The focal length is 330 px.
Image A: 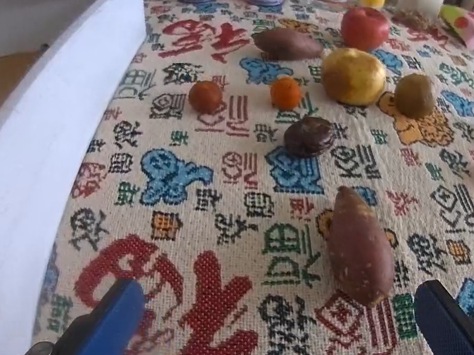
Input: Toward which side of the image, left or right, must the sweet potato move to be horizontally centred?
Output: left
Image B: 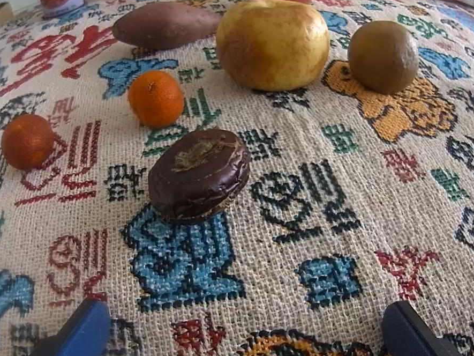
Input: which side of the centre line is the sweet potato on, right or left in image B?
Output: left
